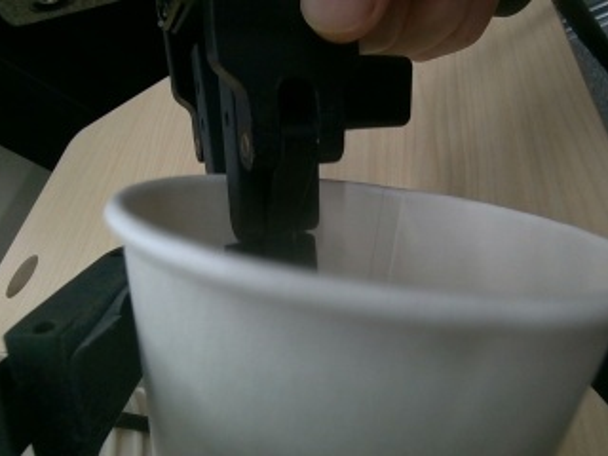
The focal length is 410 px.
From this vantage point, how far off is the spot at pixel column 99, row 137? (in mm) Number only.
536
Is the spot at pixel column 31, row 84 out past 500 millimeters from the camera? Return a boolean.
true
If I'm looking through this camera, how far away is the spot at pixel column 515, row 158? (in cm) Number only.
18.4
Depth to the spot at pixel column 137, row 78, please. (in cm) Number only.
121.8
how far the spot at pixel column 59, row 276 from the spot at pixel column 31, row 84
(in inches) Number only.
41.7
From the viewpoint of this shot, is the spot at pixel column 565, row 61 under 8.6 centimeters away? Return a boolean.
false
